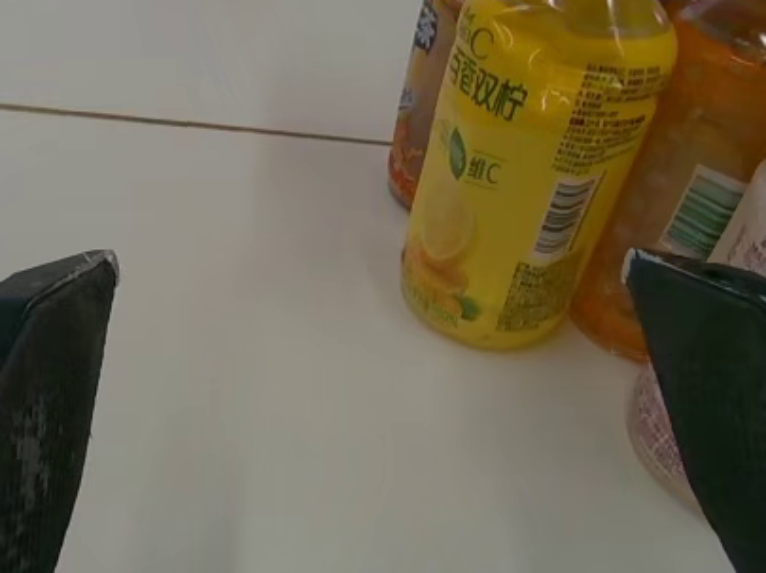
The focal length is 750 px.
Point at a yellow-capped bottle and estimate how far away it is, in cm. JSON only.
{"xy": [562, 55], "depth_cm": 19.7}
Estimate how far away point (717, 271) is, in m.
0.086
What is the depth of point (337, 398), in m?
0.239
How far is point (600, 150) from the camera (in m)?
0.208
